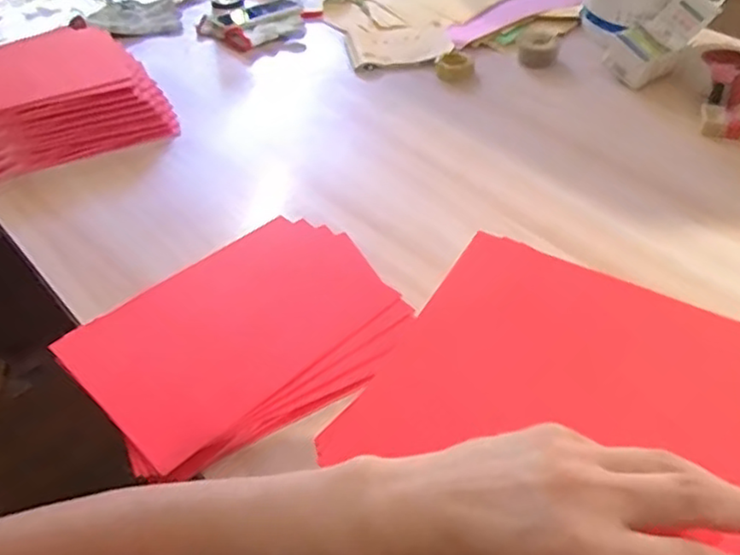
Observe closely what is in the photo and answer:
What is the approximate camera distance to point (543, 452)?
12.05 inches

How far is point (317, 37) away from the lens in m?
1.251

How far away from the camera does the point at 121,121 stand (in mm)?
1015

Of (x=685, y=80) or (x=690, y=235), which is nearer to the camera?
(x=690, y=235)

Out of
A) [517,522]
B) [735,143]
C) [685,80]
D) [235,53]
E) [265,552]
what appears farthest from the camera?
[235,53]

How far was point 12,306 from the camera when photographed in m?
1.429

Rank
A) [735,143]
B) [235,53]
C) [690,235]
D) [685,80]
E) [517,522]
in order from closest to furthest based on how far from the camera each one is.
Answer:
1. [517,522]
2. [690,235]
3. [735,143]
4. [685,80]
5. [235,53]

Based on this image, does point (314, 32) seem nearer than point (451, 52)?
No

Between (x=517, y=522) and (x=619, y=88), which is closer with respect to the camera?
(x=517, y=522)

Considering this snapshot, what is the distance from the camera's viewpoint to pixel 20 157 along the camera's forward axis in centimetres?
96.5

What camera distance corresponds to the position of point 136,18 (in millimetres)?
1299

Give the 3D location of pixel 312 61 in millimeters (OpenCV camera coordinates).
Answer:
(-99, -386, 1203)

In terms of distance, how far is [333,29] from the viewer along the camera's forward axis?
125.3cm

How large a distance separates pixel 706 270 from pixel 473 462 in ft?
2.035

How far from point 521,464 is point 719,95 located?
937 millimetres

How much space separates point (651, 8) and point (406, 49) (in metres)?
0.429

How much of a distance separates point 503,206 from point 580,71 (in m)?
0.405

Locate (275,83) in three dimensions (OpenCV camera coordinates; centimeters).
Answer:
(-16.0, -33.6, 117.3)

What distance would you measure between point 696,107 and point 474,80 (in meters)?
0.359

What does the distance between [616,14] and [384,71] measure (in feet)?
1.400

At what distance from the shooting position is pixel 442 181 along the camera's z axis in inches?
35.93

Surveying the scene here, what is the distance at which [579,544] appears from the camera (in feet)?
0.886

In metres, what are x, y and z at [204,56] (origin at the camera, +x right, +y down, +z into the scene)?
(-0.295, -0.399, 1.236)
